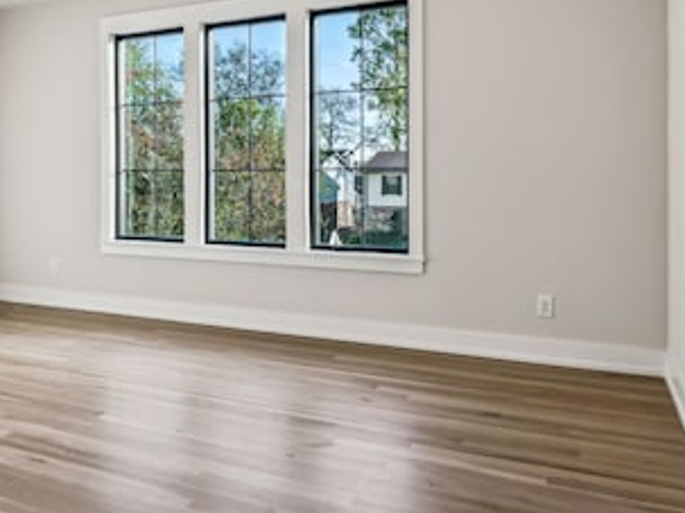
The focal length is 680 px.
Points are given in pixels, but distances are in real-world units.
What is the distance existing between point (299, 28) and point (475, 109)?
1420 millimetres

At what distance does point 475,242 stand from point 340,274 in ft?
3.19

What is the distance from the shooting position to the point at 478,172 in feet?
14.6

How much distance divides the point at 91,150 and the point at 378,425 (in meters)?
3.74

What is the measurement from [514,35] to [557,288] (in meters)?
1.59

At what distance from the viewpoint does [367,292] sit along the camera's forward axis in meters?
4.82

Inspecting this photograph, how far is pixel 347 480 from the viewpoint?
270 cm

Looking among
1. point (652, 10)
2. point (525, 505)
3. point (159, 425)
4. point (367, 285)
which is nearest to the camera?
point (525, 505)

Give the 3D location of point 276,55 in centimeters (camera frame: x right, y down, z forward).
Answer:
(-51, -154, 503)

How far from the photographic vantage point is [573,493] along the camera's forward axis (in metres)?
2.66

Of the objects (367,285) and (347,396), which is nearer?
(347,396)

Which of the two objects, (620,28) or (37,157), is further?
(37,157)

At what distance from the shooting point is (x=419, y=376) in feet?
13.4

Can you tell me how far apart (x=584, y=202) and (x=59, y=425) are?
3180 mm

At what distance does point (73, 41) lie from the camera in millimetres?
5594

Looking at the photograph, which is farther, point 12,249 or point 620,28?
point 12,249

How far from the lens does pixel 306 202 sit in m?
4.94

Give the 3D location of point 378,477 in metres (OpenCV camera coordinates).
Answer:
(0.12, 0.83, 2.73)

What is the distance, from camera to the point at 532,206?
437 centimetres

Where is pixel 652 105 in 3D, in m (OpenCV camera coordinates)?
(1.76, -0.89, 4.07)

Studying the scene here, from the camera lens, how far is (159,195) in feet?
18.3

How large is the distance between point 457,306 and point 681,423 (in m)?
1.51

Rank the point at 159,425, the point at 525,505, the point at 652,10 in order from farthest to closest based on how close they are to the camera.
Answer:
the point at 652,10 > the point at 159,425 > the point at 525,505
